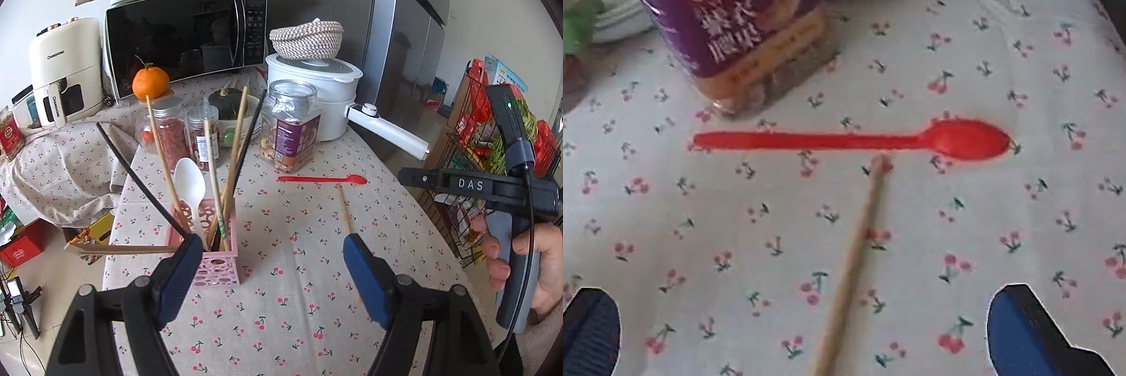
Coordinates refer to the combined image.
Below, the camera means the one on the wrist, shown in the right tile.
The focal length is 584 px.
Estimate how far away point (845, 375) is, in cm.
25.2
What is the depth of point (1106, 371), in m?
0.087
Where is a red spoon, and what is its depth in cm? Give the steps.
Location: (849, 140)
Edge pixels: (691, 139), (1013, 139)
Apparent span = 1013 - 691 = 322 px
Physical span: about 19.4 cm
Depth = focal length * physical span / apparent span = 584 * 19.4 / 322 = 35.2 cm
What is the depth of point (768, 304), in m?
0.286
